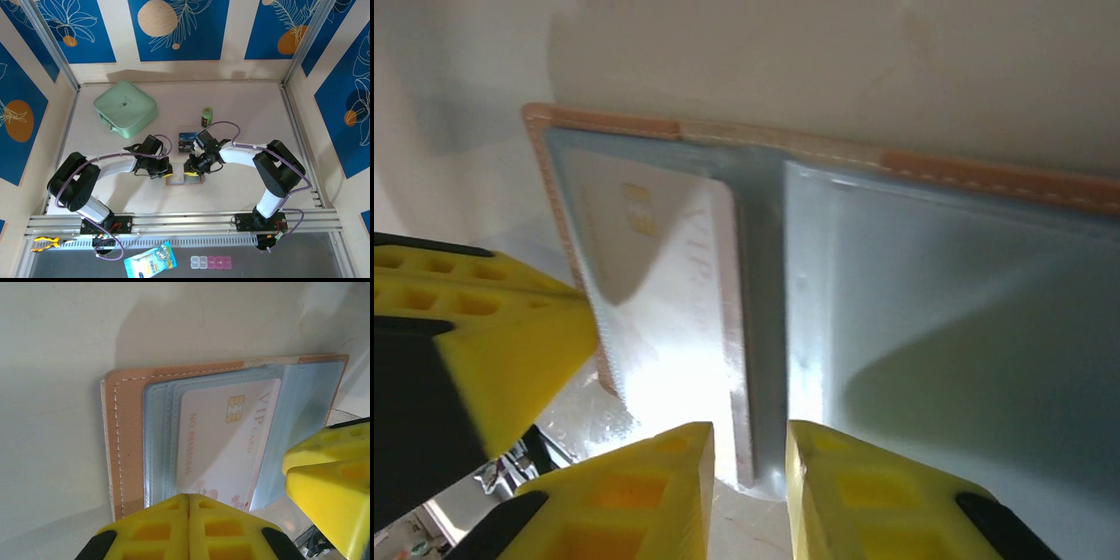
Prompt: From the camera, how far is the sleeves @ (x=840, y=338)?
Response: about 8.7 centimetres

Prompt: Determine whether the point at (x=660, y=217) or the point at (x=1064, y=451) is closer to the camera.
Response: the point at (x=1064, y=451)

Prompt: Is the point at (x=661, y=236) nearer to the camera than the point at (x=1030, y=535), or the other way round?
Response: the point at (x=1030, y=535)

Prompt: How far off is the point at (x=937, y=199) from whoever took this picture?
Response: about 6.7 centimetres

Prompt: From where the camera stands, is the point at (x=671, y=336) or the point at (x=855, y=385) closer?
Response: the point at (x=855, y=385)

